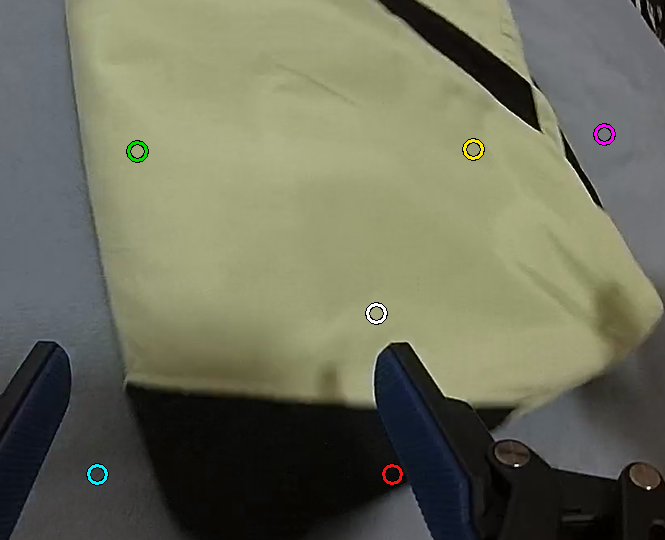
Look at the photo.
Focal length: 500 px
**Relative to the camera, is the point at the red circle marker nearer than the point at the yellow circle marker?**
Yes

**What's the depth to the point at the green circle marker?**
15.5 cm

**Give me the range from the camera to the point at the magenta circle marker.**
35.2 cm

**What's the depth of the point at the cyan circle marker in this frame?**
15.3 cm

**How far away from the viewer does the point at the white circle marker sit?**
18.2 cm

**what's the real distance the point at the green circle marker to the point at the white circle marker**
10.2 cm

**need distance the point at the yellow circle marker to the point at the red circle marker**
16.0 cm

